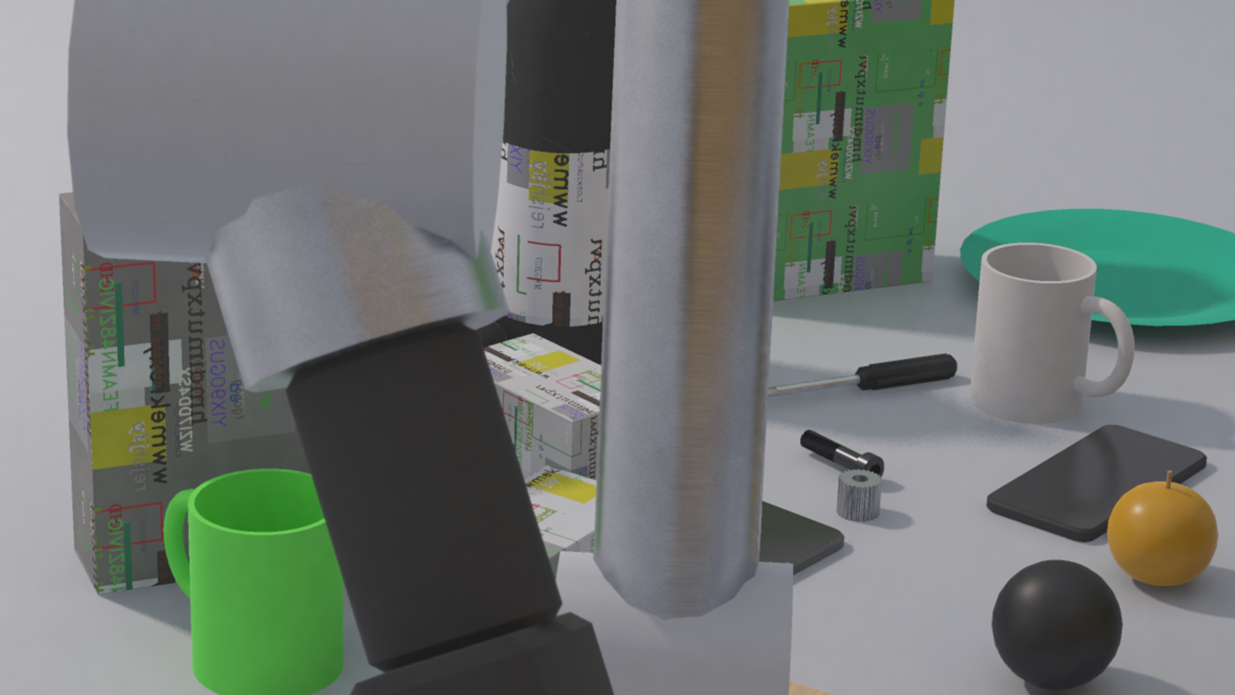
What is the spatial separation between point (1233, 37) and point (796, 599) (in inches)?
48.49

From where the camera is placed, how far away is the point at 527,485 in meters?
1.523

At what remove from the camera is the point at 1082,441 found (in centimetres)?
176.6

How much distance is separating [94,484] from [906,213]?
0.692 metres

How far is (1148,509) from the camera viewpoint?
5.189 ft

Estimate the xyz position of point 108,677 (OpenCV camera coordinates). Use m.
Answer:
(-0.259, 0.168, 1.472)

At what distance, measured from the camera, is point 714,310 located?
1.165m

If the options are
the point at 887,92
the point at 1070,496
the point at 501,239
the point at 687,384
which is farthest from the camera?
the point at 887,92

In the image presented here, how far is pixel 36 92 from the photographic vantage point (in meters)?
2.371

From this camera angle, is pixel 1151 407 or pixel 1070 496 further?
pixel 1151 407

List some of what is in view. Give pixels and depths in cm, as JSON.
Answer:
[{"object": "plate", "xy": [1132, 260], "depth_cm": 207.5}, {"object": "bolt", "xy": [842, 453], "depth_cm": 172.6}]

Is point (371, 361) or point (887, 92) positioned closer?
point (371, 361)

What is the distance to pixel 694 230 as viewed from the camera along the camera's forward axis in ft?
3.799

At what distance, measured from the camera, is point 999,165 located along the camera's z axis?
227.7 cm

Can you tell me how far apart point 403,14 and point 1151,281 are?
140.7 cm

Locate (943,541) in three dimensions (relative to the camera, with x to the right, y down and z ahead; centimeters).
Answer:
(18.6, 11.1, 165.1)

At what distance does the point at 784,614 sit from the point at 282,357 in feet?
1.701

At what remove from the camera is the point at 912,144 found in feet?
6.515
